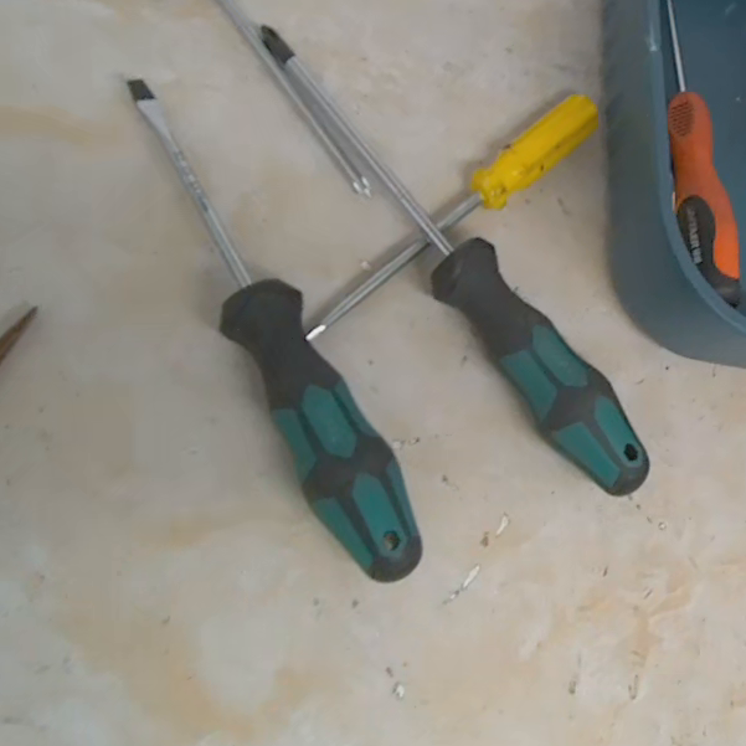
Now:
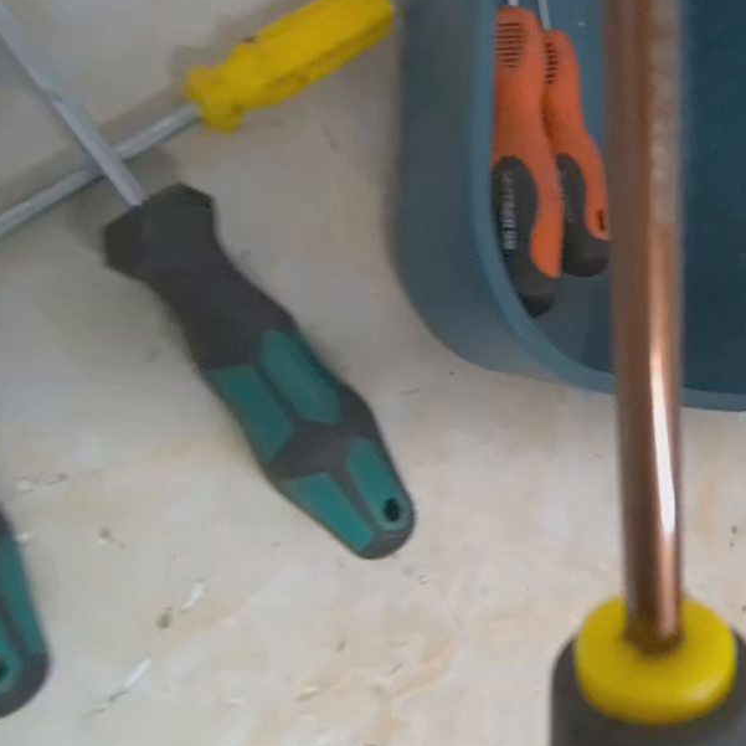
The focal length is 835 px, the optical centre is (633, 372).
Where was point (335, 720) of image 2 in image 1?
[607, 629]
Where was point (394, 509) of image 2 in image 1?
[632, 451]
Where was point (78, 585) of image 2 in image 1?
[432, 511]
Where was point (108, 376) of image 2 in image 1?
[439, 374]
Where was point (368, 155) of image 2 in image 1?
[588, 216]
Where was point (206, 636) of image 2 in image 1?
[512, 554]
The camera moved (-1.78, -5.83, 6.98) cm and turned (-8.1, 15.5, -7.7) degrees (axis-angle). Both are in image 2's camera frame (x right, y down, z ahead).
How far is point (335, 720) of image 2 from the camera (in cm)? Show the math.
Same point in image 1: (607, 629)
Lens distortion: small, but non-square pixels can throw off triangulation
Depth ≈ 25.1 cm
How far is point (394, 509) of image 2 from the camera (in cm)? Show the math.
Same point in image 1: (632, 451)
Lens distortion: small, but non-square pixels can throw off triangulation
Depth ≈ 24.0 cm
